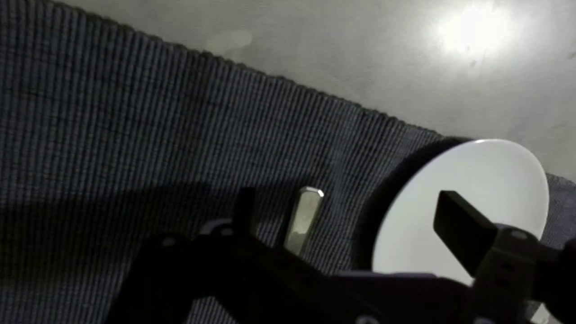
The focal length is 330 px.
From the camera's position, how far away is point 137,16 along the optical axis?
14.4 centimetres

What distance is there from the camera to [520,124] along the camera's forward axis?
0.742ft

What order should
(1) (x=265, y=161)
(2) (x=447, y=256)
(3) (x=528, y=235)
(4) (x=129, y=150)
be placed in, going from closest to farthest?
(3) (x=528, y=235)
(4) (x=129, y=150)
(1) (x=265, y=161)
(2) (x=447, y=256)

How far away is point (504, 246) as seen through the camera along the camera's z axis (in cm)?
10.6

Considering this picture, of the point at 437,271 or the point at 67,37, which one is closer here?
the point at 67,37

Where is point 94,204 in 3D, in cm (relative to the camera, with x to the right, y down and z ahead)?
(-9.4, 2.0, 16.1)

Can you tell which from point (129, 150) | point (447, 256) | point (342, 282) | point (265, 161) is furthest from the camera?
point (447, 256)

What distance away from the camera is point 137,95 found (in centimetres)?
15.2

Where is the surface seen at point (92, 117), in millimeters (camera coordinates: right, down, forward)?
(-89, -21, 149)

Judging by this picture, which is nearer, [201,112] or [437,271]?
[201,112]

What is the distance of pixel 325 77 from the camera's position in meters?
0.18

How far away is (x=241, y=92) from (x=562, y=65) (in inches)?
8.43

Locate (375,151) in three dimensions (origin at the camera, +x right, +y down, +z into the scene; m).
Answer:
(0.052, -0.007, 0.197)

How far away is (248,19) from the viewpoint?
15.7cm

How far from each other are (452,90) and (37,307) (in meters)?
0.26

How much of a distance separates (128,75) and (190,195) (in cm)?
6.5

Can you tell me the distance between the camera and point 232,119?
0.549ft

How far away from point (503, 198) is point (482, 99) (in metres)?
0.07

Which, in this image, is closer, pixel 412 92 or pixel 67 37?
pixel 67 37

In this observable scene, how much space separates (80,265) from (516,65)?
0.28 m

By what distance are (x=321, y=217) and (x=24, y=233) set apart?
15.1 centimetres

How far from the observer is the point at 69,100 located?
145mm

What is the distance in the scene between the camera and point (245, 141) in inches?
6.82
